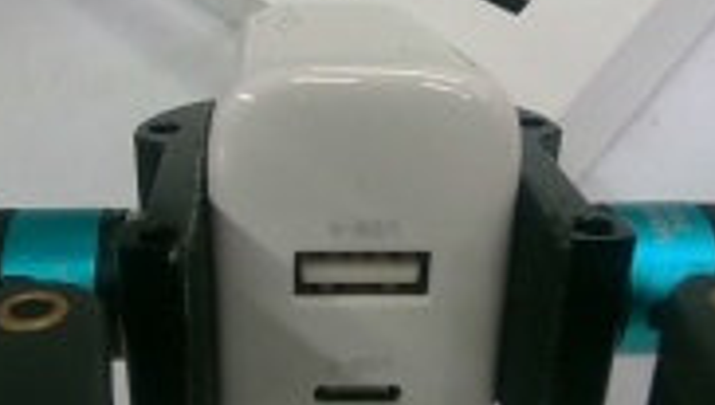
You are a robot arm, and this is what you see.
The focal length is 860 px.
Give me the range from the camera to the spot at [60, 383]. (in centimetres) 6.3
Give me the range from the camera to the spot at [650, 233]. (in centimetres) 9.0
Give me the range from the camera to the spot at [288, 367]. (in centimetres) 9.7
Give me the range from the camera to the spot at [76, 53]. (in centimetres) 27.5
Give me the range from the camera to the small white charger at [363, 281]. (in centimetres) 9.4
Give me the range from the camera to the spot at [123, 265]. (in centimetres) 7.9
